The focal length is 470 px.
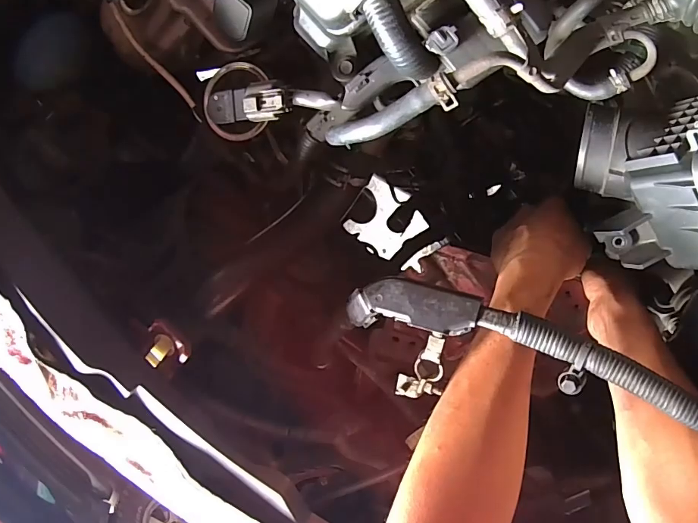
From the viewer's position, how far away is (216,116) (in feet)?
1.035

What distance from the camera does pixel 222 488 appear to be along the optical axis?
0.321 meters

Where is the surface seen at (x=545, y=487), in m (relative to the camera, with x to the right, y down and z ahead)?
(0.211, 0.253, 0.440)

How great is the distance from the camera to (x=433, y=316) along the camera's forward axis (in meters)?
0.300

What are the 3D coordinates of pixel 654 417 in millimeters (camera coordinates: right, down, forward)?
(208, 105, 257)

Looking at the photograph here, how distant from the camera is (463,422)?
0.956ft

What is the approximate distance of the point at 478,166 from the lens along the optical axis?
1.830 feet

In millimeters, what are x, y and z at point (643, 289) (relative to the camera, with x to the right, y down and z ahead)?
(322, 23, 440)

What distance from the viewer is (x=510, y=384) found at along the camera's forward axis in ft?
0.993

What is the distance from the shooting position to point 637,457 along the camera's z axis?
0.253 meters

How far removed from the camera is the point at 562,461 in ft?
1.651

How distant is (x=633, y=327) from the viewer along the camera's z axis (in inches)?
13.29

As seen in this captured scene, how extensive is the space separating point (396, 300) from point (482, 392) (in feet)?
0.287

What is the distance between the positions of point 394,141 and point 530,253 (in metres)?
0.161
